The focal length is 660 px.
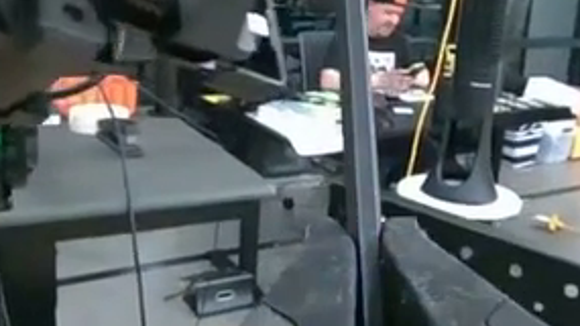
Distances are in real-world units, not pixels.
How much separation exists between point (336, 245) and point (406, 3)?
11.179 ft

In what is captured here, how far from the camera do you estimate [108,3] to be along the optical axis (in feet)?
0.708

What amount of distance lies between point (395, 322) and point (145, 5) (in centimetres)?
17.4

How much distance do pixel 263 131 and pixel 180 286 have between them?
817mm

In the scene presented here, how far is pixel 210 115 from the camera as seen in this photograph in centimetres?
277.8

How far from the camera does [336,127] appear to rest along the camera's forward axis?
232.3cm

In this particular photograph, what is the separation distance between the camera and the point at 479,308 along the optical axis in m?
0.073

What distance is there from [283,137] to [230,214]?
1.196m

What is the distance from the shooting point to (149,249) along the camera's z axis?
305.6cm

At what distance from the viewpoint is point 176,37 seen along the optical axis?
21.9cm

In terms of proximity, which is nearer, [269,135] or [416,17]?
[269,135]

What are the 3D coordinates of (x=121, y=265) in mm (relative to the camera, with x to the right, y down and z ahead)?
(-729, 442, 2875)

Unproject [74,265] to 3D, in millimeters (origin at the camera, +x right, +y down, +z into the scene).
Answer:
(-929, 441, 2867)

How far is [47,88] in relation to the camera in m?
0.226

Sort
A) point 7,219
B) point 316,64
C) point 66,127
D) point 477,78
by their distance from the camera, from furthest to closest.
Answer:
point 316,64 → point 477,78 → point 66,127 → point 7,219

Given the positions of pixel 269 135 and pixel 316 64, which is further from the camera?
pixel 316 64

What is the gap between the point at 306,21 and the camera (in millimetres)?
3721

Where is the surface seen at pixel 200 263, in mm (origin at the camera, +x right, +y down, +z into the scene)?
(-394, 443, 2940)

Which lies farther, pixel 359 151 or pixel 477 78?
pixel 477 78

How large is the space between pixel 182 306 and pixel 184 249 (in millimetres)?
499

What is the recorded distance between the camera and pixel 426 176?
2.256 m

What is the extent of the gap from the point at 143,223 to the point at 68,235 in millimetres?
107

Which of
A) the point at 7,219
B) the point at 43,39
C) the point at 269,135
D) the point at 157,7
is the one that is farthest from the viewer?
the point at 269,135
